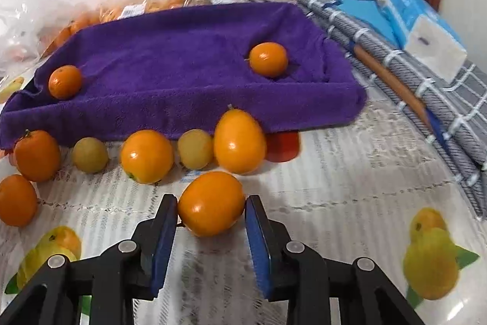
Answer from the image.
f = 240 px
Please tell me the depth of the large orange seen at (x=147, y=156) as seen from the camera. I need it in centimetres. 13.9
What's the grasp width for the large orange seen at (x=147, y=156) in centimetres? 3.3
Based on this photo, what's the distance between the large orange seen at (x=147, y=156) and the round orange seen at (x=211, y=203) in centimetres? 5.3
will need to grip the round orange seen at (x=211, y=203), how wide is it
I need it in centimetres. 3.5
